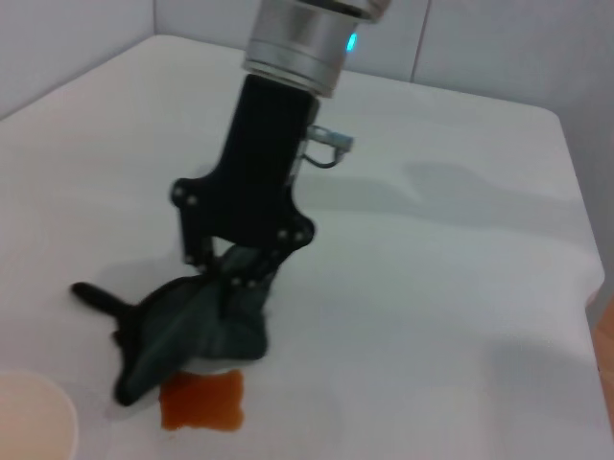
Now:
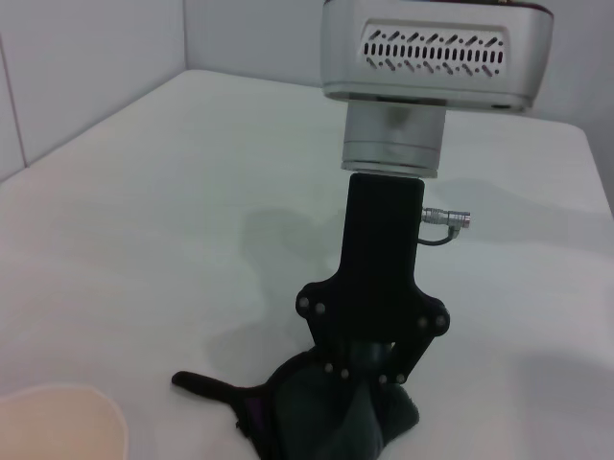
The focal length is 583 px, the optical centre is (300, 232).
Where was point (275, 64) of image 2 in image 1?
[248, 33]
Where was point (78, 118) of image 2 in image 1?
[36, 80]
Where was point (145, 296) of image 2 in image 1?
[103, 274]
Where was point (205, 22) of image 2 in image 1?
out of view
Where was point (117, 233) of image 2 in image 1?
[75, 205]
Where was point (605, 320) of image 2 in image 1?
[573, 309]
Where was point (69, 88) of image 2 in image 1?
[27, 48]
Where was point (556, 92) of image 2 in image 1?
[532, 75]
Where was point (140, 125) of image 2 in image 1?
[103, 90]
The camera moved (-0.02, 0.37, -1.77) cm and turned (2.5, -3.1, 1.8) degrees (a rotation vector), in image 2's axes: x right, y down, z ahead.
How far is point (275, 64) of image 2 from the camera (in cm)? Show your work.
Match in image 1: (248, 33)
Lens distortion: small
With the camera's turn undone = (248, 33) rotated by (-2.5, 3.1, -1.8) degrees = (274, 63)
Shift in x = 274 - 275 = -1 px, too small to triangulate
Estimated depth ≈ 87.8 cm
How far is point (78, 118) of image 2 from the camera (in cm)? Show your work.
Match in image 1: (36, 80)
Lens distortion: small
With the camera's turn undone = (36, 80) rotated by (-2.5, 3.1, -1.8) degrees = (71, 118)
Shift in x = 71 - 78 = -7 px, too small to triangulate
Estimated depth ≈ 67.5 cm
